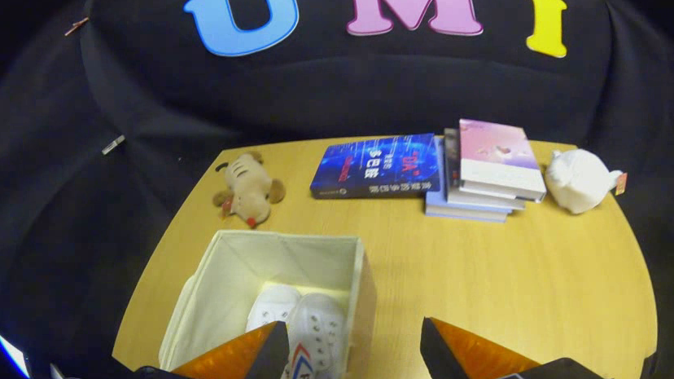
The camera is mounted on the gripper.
[request] Please tell me how long the blue book at pixel (374,165) is. Report lengths in mm.
[reply] Estimated 263 mm.
[request] which is nearer, the white plush toy at pixel (580,178) or the small tan plush toy at pixel (249,192)
[reply] Going with the white plush toy.
